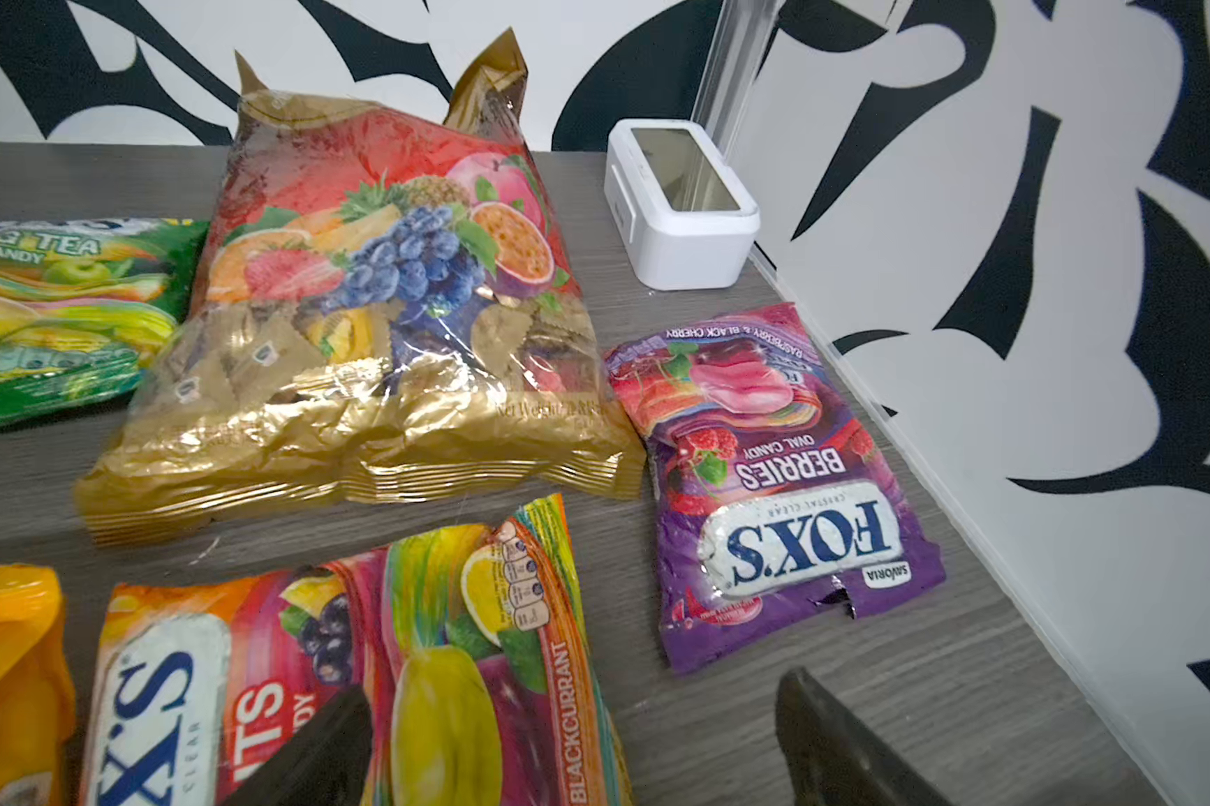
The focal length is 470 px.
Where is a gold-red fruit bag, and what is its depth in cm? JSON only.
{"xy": [383, 305], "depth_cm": 18.2}
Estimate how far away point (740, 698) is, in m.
0.169
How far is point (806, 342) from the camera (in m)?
0.255
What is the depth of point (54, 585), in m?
0.126
